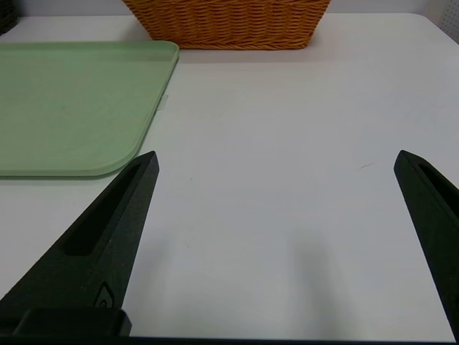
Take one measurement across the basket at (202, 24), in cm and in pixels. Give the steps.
Real size ≈ 23.5 cm
Edge pixels: (142, 24), (316, 24)
Apparent size = 316 - 142 = 174 px
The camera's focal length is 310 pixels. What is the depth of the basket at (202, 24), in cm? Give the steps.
Distance = focal length · real size / apparent size = 310 · 23.5 / 174 = 41.9 cm
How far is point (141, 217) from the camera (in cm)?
10.7
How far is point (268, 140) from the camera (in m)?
0.29
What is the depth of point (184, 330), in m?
0.17
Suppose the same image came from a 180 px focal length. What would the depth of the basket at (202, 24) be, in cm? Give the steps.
Distance = focal length · real size / apparent size = 180 · 23.5 / 174 = 24.3 cm
